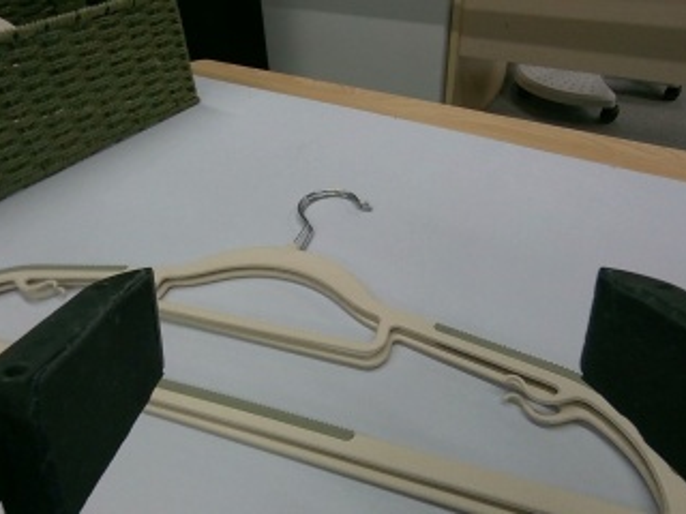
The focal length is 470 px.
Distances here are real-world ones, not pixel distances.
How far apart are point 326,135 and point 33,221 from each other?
0.262 metres

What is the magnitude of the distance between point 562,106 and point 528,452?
190.4cm

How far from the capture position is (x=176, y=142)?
459 mm

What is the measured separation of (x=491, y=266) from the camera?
29.7 centimetres

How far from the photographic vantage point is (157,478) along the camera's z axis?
0.668 ft

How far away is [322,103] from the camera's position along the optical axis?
507 mm

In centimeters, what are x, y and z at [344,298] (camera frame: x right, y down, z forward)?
(0.1, 2.5, 28.1)

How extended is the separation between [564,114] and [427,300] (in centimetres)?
177.2

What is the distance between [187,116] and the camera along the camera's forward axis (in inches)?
19.76

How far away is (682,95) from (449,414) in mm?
2154

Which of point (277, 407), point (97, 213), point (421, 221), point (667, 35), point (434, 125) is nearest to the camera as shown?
point (277, 407)

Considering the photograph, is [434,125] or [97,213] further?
[434,125]

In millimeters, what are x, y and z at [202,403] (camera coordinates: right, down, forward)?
(-70, 73, 231)

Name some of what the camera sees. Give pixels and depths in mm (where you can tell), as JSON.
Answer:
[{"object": "beige hangers", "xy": [251, 262]}, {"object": "basket", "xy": [5, 118], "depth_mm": 373}]

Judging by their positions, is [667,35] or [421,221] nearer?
[421,221]

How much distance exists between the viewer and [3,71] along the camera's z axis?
0.363 metres

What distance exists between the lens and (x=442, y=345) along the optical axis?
25.2 centimetres

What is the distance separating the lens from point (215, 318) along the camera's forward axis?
272 mm
